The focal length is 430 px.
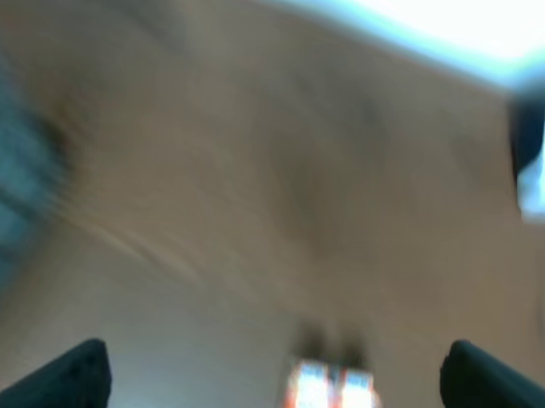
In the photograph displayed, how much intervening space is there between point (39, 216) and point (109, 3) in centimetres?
27.1

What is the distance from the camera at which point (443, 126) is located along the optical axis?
50.9cm

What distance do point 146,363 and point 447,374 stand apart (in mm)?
355

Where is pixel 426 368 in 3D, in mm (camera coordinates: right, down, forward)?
(151, 162, 418)

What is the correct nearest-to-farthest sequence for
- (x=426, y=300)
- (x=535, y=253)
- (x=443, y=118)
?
(x=426, y=300)
(x=535, y=253)
(x=443, y=118)

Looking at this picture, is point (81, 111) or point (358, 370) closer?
point (358, 370)

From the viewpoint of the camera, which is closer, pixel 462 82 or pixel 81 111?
pixel 81 111

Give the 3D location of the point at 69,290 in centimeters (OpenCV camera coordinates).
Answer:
(-19.3, 8.3, 40.6)

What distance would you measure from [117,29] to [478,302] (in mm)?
504

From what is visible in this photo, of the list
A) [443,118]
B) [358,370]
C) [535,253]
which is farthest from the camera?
[443,118]

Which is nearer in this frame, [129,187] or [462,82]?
[129,187]

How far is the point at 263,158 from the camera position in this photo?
18.58 inches

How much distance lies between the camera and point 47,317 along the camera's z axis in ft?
1.30

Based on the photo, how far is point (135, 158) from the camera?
0.46m

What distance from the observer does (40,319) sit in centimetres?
39.5

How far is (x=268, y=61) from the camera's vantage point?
1.681 ft

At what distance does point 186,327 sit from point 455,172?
0.34 m

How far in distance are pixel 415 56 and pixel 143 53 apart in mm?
327

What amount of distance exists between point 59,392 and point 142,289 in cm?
35.6

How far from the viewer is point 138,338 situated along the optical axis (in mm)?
400

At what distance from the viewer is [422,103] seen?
0.52 meters

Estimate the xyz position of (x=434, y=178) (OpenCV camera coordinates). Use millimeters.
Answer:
(183, -29, 486)

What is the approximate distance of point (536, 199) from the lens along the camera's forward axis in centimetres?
44.8
